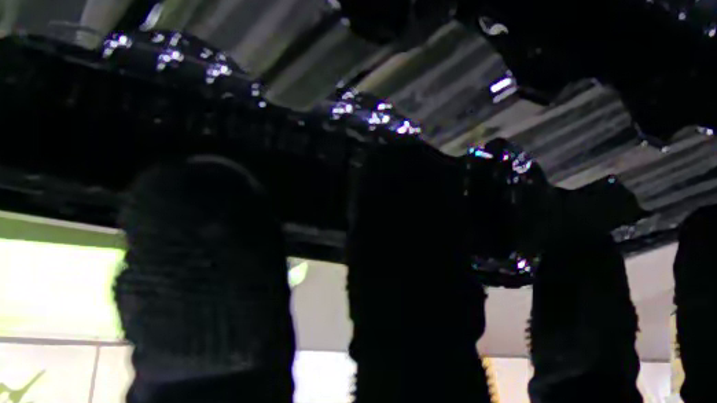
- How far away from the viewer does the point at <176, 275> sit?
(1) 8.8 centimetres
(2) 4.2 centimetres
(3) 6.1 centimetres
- 1
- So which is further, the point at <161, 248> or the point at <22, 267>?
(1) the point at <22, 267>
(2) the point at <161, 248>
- 1
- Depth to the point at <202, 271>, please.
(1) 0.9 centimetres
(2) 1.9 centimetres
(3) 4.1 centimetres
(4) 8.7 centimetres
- 4
